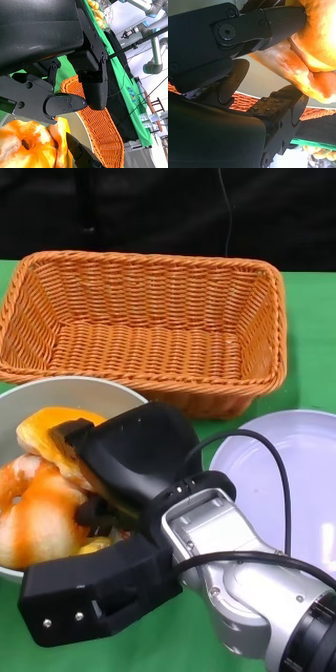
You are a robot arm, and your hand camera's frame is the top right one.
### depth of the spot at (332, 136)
903 millimeters

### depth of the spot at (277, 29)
89 millimeters

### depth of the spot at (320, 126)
911 millimeters

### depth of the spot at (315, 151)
1019 millimeters

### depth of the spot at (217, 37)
77 millimeters

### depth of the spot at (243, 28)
82 millimeters

